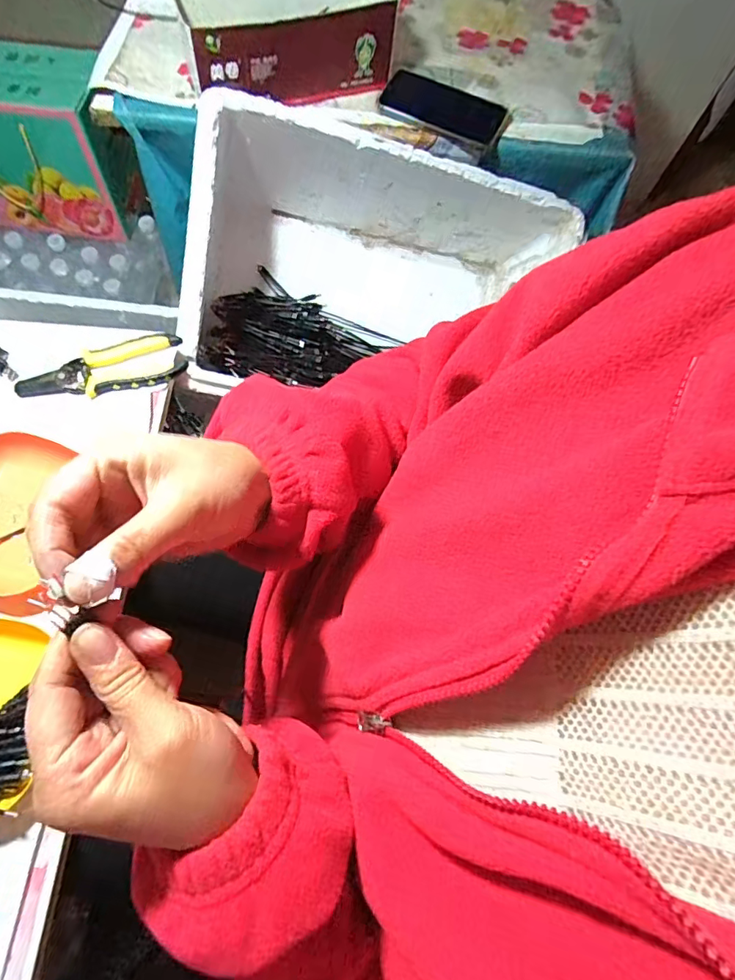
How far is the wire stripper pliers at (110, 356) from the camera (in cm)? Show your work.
Opposite edges: (13, 387), (180, 342)
Actual size across the view ≈ 17.9 cm
Size in pixels = sqrt((180 - 13)^2 + (387 - 342)^2) = 173 px
Focal length ≈ 490 px
Distance = focal length * actual size / size in pixels = 490 * 17.9 / 173 = 50.7 cm
